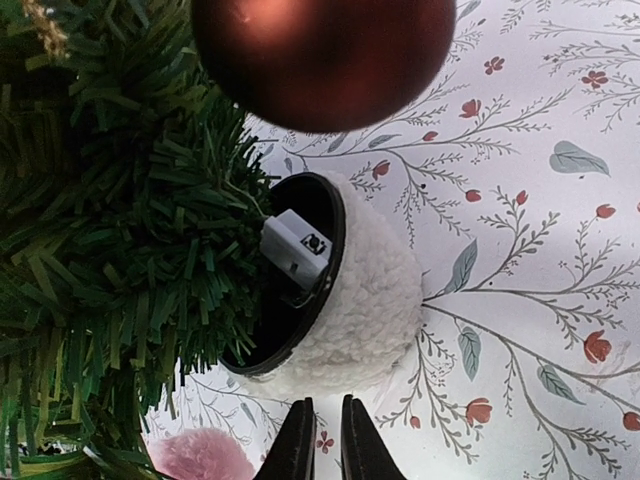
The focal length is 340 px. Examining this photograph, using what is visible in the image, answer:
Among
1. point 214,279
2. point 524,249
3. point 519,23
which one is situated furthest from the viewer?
point 519,23

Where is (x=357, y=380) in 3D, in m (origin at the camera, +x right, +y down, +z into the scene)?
(0.017, 0.066, 0.148)

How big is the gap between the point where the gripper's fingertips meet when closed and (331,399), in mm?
76

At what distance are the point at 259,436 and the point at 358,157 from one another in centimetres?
21.5

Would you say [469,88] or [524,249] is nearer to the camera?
[524,249]

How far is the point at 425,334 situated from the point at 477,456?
62 millimetres

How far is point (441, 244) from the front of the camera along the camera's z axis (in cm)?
16.6

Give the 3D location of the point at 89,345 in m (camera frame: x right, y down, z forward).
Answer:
(-0.061, 0.028, 0.072)

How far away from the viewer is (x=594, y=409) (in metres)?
0.08

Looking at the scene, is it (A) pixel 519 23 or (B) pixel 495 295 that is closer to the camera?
(B) pixel 495 295

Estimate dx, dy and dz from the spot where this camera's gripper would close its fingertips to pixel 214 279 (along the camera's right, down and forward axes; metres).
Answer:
(-0.036, -0.039, 0.014)

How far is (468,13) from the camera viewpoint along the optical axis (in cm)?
22.7

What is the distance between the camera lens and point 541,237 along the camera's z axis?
0.13m

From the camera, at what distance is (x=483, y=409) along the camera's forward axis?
11.4 cm

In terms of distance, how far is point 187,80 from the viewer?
0.289 feet

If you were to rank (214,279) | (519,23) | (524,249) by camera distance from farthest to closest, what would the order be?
(519,23), (524,249), (214,279)

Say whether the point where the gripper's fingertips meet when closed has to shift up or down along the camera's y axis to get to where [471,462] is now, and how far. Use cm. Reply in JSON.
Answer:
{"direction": "down", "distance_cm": 3.6}

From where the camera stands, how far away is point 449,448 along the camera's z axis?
0.12 meters

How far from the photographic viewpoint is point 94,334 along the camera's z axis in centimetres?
7.4

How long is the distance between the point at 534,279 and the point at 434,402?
68 millimetres

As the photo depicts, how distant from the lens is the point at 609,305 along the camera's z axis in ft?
0.30

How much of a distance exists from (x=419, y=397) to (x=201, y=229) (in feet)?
0.38

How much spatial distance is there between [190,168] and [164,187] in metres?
0.01

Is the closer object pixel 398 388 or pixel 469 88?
pixel 398 388

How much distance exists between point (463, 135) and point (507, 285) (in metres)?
0.10

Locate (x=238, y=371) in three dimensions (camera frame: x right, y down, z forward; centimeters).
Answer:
(-3.4, 5.4, 12.8)

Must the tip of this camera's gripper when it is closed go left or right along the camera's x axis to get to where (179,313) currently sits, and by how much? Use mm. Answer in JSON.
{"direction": "left", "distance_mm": 45}
